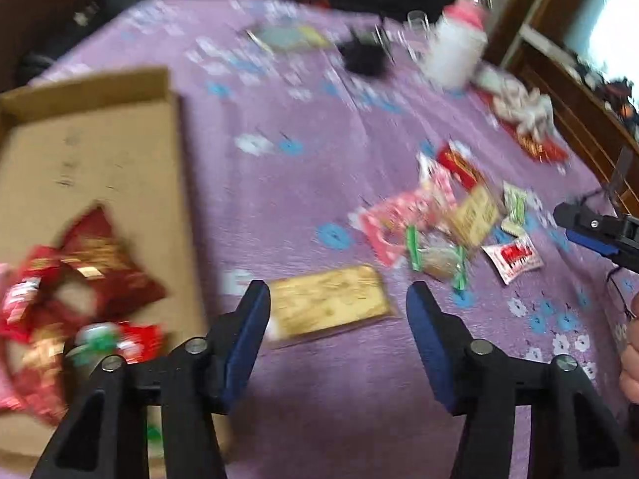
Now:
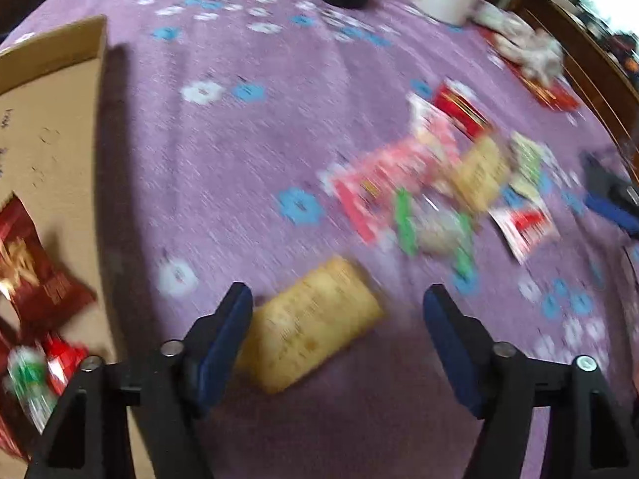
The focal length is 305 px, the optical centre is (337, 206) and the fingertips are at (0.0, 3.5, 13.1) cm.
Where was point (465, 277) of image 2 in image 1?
[461, 295]
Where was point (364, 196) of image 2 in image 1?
[383, 230]
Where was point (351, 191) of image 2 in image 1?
[373, 225]
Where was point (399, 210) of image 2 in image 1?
[410, 241]
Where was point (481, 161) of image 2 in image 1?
[473, 204]
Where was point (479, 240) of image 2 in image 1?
[472, 267]
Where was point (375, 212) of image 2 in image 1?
[391, 242]
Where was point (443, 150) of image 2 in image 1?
[443, 197]
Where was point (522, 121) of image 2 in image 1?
[513, 173]
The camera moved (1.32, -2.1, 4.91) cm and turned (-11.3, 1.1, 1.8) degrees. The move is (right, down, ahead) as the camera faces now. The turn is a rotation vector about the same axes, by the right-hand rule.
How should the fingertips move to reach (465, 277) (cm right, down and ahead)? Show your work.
Match in image 1: (461, 295)
Lens distortion: too large to triangulate
Depth by eye ≈ 16.8 cm
Right of the camera ≈ 7.7 cm
Down from the camera ≈ 4.3 cm
Offset = (right, down, depth) − fingertips = (7.7, 4.3, 16.8) − (0.0, 3.5, 13.1) = (7.7, 0.8, 3.7) cm
Would the fingertips close on that exact spot? no
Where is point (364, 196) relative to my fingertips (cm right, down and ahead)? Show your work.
Match in image 1: (383, 230)
Lens distortion: small
Corrected for the turn = (383, 230) rotated by (11.3, -1.1, -1.8) degrees = (377, 168)
Shift in y = 168 − 196 = -28 px
Pixels from centre = 168 − 206 = -38 px
Depth = (focal length × move down − pixels from centre × move ahead) ÷ shift = (305 × (-2.1) − (-38) × 4.91) ÷ (-28) = (-640.5 − (-186.58)) ÷ (-28) = -453.92 ÷ (-28) = 16.2 cm
Right of the camera = (x − centre x) × depth ÷ focal length = (364 − 337) × 16.2 ÷ 305 = 1.4 cm
Down from the camera = (y − centre y) × depth ÷ focal length = (196 − 206) × 16.2 ÷ 305 = -0.5 cm
Offset = (right, down, depth) − fingertips = (1.4, -0.5, 16.2) − (0.0, 3.5, 13.1) = (1.4, -4.0, 3.1) cm
Would the fingertips close on that exact spot? no
